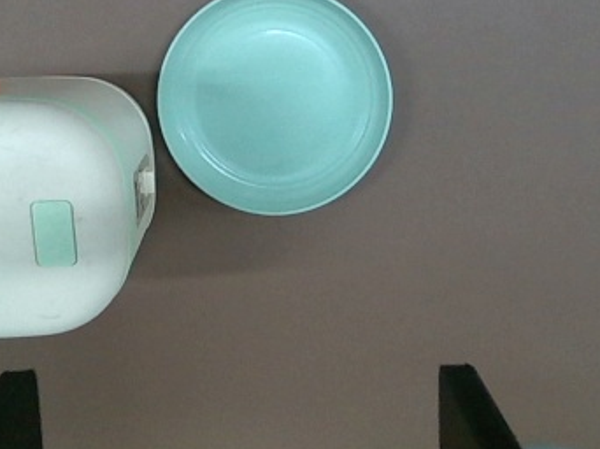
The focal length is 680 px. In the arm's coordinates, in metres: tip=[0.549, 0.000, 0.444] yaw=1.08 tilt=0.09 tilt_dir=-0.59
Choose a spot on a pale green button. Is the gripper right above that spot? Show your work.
Pale green button: at (53, 214)
Spot straight below the gripper: (283, 77)
Offset right in the picture ≈ -0.144 m
Offset up in the picture ≈ -0.058 m
Picture right, in the arm's axes = (cos(yaw), sin(yaw)) = (cos(1.08), sin(1.08)) = (0.471, 0.882)
Picture up, in the arm's axes = (-sin(yaw), cos(yaw)) = (-0.882, 0.471)
Move = offset right · picture right + offset up · picture up = -0.144 · (0.471, 0.882) + (-0.058) · (-0.882, 0.471) = (-0.017, -0.154) m
New position = tip + move = (0.549, 0.000) + (-0.017, -0.154) = (0.532, -0.154) m
Length of the move = √((-0.017)² + (-0.154)²) = 0.155 m
Lined up (within 0.02 m)? 0.155 ≥ 0.02, so no
